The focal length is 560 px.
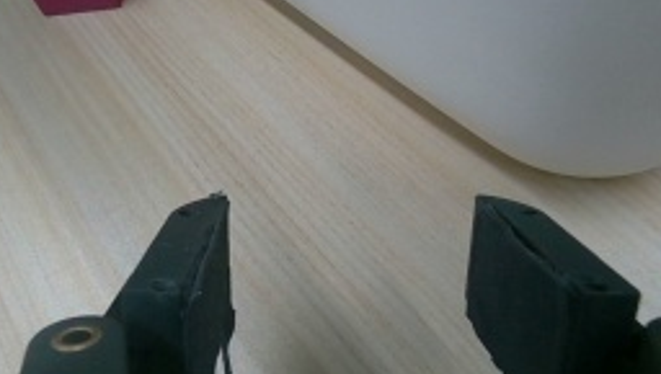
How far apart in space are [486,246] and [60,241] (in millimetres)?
111

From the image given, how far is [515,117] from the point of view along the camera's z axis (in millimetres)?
120

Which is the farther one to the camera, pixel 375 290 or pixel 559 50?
pixel 375 290

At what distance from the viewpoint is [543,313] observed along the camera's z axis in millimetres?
73

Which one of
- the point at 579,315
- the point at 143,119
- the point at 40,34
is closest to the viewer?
the point at 579,315

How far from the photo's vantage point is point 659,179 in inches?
5.38

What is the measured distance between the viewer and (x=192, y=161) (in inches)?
6.06

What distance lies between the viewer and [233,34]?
0.178m

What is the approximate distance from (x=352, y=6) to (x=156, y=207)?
0.072m

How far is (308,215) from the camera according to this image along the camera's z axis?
14.1 cm

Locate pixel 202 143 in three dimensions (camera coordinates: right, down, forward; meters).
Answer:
(-0.036, -0.012, 0.157)

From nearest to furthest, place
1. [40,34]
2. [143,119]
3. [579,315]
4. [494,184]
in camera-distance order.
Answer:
[579,315]
[494,184]
[143,119]
[40,34]

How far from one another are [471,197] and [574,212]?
0.024m

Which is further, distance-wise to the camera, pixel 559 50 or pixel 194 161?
pixel 194 161

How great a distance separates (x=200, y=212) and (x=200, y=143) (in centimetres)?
7.6

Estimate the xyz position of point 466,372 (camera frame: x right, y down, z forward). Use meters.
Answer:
(0.028, 0.039, 0.118)

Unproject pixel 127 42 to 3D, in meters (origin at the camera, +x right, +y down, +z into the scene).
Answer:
(-0.066, -0.047, 0.182)

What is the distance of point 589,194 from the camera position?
0.136 metres

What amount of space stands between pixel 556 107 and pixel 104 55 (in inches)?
5.45

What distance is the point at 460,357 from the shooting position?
0.392 ft

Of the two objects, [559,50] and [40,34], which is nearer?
[559,50]

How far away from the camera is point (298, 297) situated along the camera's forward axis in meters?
0.130
